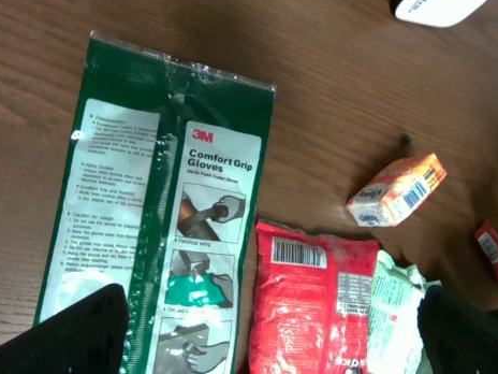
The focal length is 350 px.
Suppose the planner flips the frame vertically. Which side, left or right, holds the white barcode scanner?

right

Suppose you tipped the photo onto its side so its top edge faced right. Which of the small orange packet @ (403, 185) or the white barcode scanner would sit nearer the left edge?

the small orange packet

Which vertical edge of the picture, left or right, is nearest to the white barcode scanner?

right

